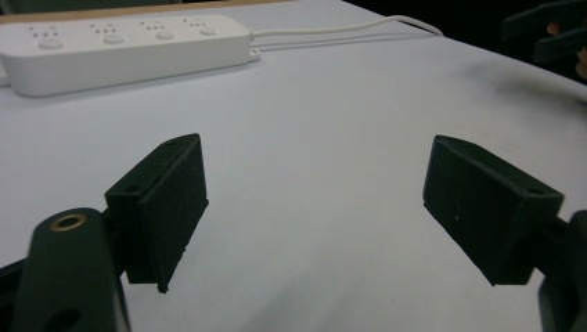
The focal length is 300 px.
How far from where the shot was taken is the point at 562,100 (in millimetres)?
395

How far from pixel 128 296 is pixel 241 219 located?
6.4 cm

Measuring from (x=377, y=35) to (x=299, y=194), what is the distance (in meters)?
0.426

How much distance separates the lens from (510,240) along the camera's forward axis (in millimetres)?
73

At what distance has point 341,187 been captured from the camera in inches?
7.93

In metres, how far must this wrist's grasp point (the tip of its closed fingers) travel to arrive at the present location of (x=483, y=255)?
0.056

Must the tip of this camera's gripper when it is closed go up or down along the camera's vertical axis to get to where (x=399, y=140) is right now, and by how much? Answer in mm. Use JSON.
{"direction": "up", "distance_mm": 24}

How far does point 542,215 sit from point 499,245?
1.2cm

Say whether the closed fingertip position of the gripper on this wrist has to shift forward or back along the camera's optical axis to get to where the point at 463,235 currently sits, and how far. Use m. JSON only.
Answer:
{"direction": "back", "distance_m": 0.023}

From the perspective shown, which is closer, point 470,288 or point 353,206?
point 470,288

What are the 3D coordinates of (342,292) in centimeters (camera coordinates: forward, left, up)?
(14.4, -2.3, -6.1)

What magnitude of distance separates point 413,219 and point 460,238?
0.102 metres

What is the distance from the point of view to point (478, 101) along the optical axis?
349 mm

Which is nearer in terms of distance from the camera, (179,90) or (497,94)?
(179,90)

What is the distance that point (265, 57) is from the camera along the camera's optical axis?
1.180 ft

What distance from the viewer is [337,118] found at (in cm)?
27.3

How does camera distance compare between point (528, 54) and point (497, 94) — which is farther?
point (528, 54)

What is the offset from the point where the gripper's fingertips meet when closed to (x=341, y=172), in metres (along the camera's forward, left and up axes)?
(0.103, -0.024, -0.002)

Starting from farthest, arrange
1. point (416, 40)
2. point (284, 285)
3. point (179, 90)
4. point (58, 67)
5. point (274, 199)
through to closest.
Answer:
point (416, 40), point (179, 90), point (58, 67), point (274, 199), point (284, 285)

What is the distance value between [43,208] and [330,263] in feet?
0.500

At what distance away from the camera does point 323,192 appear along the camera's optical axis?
195mm

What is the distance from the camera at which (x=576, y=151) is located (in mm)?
289

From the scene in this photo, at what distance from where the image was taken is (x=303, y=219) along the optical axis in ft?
0.576

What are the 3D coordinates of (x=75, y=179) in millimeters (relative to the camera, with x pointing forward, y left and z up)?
(174, 127, -8)

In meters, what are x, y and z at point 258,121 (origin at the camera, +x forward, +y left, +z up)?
(0.250, 0.029, 0.038)

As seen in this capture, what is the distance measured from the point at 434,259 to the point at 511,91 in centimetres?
34.1

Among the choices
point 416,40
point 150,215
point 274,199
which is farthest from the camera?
point 416,40
